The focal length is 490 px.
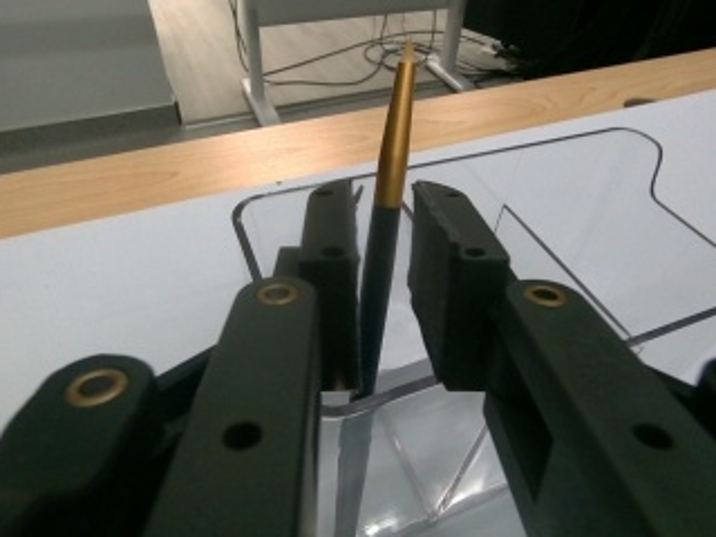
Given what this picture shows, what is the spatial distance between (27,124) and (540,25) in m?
1.740

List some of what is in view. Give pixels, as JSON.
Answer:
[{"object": "slim pen", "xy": [381, 238]}, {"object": "clear acrylic organizer", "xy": [556, 224]}]

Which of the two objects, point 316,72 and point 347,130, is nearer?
point 347,130

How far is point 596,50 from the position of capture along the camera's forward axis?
62.36 inches

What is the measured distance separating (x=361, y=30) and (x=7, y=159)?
164.4 centimetres

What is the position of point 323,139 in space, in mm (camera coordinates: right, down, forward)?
(-26, -97, 368)

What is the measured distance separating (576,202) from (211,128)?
5.341 ft

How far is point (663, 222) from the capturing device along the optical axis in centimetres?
14.8

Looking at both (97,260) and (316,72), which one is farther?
(316,72)

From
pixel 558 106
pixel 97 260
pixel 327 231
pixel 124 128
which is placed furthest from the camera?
pixel 124 128

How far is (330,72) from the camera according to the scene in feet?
6.573

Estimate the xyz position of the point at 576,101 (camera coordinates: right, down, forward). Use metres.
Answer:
(0.195, -0.150, 0.435)

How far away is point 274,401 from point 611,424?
0.037 metres

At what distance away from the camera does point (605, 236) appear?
16.2 cm

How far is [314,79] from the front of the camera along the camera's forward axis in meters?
1.951

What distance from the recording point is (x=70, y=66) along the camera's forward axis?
132.9 centimetres

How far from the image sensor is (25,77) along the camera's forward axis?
51.08 inches

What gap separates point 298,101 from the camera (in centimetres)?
181.0
